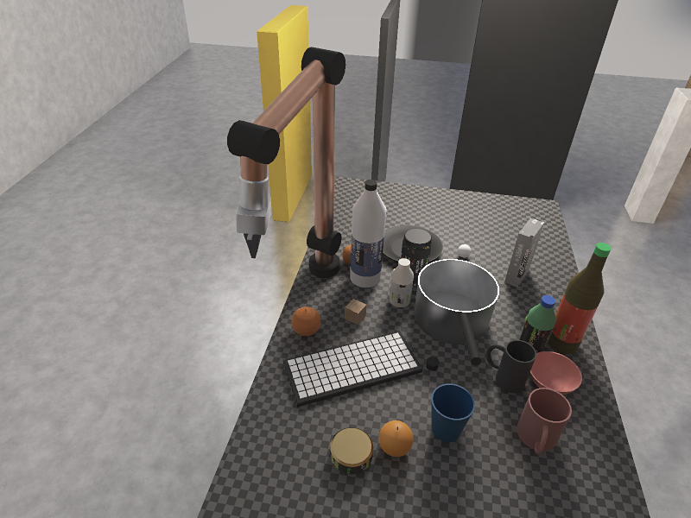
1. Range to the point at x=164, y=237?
roughly 2.62 meters
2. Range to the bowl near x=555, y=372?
roughly 1.16 meters
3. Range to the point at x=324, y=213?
roughly 1.30 meters
